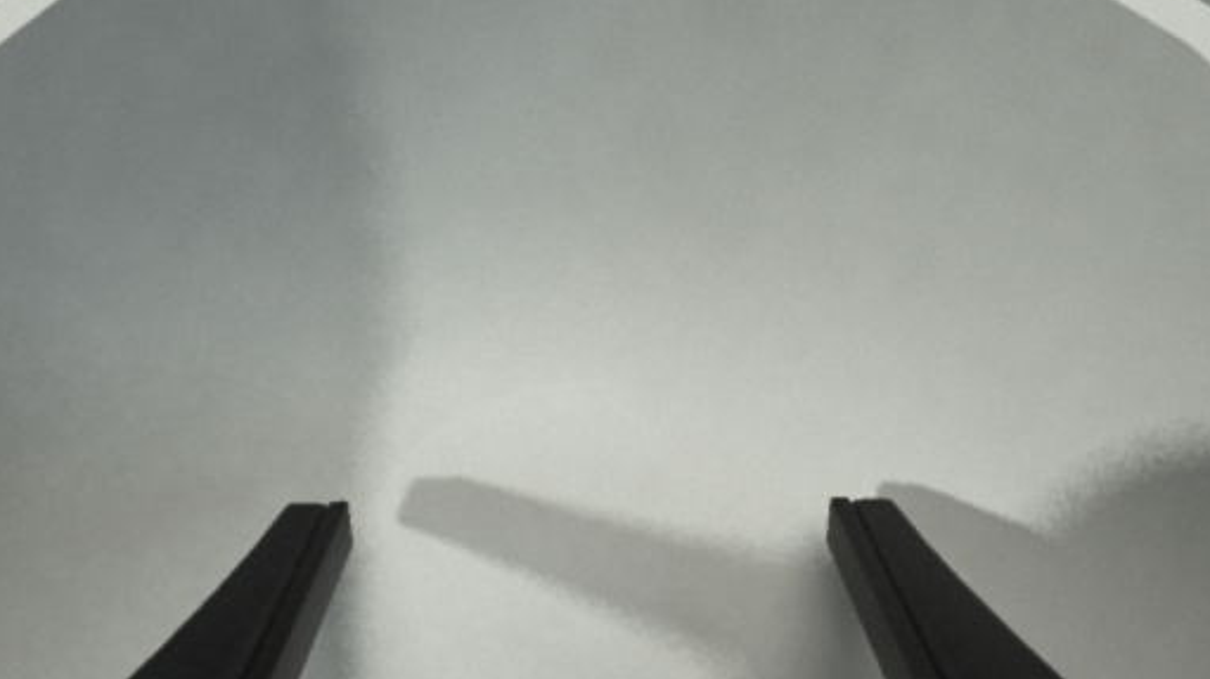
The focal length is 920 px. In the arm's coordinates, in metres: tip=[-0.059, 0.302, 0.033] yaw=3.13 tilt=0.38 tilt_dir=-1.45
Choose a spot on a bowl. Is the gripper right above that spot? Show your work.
Bowl: at (578, 351)
Where the gripper would land: (592, 506)
Gap right in the image ≈ -0.002 m
Gap up in the image ≈ 0.018 m
Image right, in the arm's axes = (cos(yaw), sin(yaw)) = (cos(3.13), sin(3.13)) = (-1.000, 0.012)
Image up, in the arm's axes = (-sin(yaw), cos(yaw)) = (-0.012, -1.000)
Move = gap right × image right + gap up × image up = -0.002 × (-1.000, 0.012) + 0.018 × (-0.012, -1.000) = (0.002, -0.018) m
Target = tip + move = (-0.059, 0.302) + (0.002, -0.018) = (-0.057, 0.284) m
Distance to move = √(0.002² + (-0.018)²) = 0.018 m
Lined up (within 0.02 m)? 0.018 < 0.02, so yes
